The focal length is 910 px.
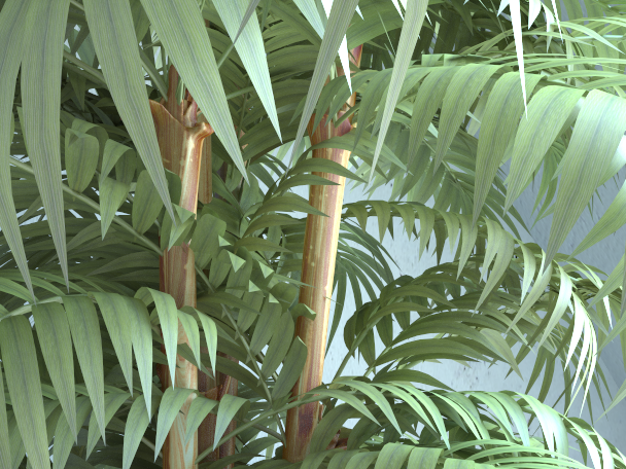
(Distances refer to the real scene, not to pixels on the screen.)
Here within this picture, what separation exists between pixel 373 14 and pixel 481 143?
216 mm

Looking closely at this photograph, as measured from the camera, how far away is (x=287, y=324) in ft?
2.03

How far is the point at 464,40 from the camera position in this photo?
2.53 ft

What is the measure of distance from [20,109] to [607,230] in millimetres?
278

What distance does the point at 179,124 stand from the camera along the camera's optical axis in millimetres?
592

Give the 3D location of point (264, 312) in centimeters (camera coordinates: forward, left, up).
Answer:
(63, 3, -5)

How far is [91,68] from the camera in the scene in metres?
0.59

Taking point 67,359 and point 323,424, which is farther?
point 323,424

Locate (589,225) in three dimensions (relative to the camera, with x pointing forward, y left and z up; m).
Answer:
(1.85, -0.57, 0.02)

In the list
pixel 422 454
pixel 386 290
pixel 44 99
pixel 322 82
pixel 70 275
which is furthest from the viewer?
pixel 386 290

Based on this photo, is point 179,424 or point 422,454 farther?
point 179,424

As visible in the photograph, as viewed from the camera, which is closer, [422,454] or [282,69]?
[422,454]

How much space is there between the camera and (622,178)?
1670 mm

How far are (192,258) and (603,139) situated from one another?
0.35 m

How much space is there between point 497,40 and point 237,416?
33 cm

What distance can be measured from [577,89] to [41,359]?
1.39ft

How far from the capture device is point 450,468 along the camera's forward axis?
49cm

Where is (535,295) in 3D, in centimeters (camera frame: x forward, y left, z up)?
(66, -16, -5)

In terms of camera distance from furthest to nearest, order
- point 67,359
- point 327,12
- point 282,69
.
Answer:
point 282,69 > point 67,359 > point 327,12

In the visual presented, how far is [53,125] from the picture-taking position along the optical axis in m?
0.24

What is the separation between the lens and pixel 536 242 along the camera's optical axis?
206 cm

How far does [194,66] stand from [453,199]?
0.68 m

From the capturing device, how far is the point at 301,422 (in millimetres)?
651
